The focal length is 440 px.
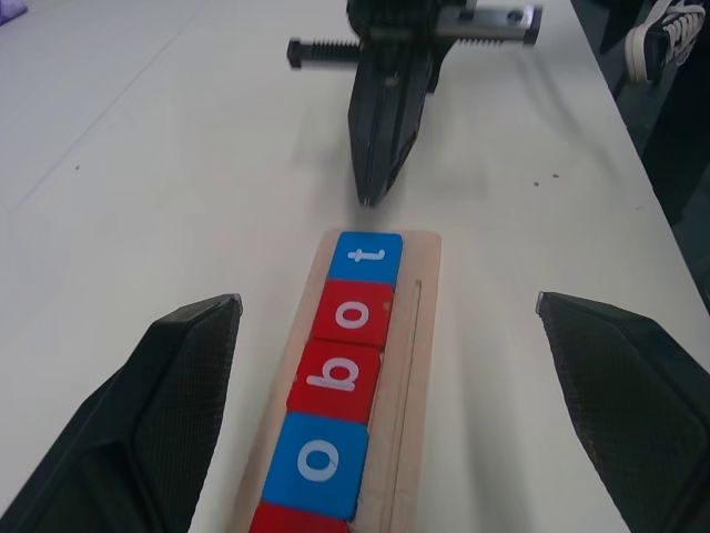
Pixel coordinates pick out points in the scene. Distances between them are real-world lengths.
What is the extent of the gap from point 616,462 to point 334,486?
8.5 cm

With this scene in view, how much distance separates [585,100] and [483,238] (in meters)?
0.149

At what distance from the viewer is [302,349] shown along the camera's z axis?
18.6 centimetres

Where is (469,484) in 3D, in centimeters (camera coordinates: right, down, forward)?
(3.9, 7.5, 15.0)

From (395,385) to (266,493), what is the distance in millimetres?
58

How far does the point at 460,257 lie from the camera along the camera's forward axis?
21.4cm

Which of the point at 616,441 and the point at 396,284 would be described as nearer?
the point at 616,441

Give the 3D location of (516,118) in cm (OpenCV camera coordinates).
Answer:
(10.6, -10.0, 28.8)

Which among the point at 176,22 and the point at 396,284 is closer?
the point at 396,284

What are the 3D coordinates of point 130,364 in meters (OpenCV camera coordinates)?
(-0.035, 0.015, 0.068)

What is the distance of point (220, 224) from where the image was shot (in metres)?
0.253

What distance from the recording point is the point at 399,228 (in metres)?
0.230

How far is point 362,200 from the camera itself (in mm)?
203

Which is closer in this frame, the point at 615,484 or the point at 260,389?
the point at 615,484

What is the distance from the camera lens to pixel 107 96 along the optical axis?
39.2 centimetres

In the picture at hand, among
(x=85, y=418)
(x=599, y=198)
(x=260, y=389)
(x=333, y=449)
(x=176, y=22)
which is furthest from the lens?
(x=176, y=22)

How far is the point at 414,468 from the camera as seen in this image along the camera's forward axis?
14.8 centimetres

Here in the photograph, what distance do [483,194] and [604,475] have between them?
0.184m

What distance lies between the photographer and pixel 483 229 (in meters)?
0.225

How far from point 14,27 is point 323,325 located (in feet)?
2.226

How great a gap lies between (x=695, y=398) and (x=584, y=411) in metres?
0.027

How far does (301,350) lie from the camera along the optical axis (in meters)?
0.186

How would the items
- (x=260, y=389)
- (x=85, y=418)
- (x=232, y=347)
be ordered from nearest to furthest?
(x=85, y=418) → (x=232, y=347) → (x=260, y=389)
